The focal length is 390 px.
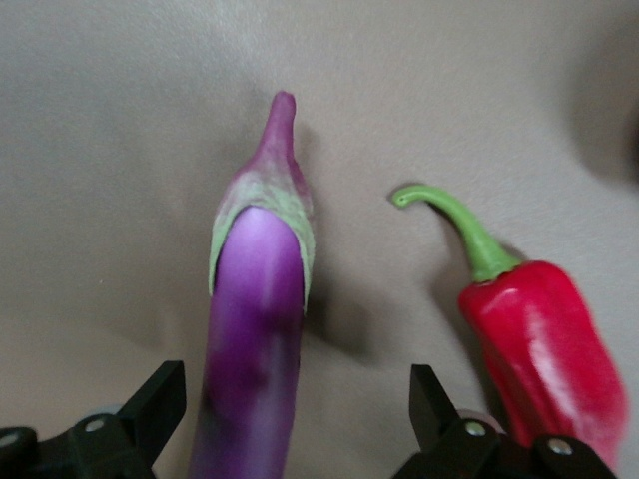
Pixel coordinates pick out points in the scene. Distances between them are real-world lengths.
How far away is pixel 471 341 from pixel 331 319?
0.060 m

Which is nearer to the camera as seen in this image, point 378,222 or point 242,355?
point 242,355

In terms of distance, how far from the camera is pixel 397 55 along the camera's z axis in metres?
0.147

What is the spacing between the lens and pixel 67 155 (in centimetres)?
15.6

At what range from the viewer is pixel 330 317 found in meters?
0.164

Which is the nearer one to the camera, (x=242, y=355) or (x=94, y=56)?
(x=242, y=355)

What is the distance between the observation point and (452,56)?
146 millimetres

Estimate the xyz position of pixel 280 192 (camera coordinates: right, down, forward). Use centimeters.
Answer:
(-1.3, -1.6, 12.2)

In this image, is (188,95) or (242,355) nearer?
(242,355)

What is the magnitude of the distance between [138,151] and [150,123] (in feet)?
0.040

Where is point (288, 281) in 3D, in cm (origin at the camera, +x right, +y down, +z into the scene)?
(-1.1, 1.2, 12.5)

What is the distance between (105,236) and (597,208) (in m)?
0.202

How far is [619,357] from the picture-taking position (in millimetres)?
163

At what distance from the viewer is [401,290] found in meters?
0.162

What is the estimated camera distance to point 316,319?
0.164 metres

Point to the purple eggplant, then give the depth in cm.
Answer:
(255,340), 12.3 cm

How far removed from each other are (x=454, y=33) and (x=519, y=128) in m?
0.044

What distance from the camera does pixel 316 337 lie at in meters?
0.165
